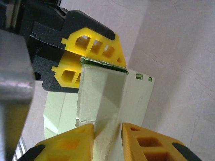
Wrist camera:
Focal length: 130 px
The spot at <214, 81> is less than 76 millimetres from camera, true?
No
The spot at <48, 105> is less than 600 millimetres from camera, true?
Yes
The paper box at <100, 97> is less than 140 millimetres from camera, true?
Yes
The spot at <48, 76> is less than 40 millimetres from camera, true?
No
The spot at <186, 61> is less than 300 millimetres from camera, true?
Yes
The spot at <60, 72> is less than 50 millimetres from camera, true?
No
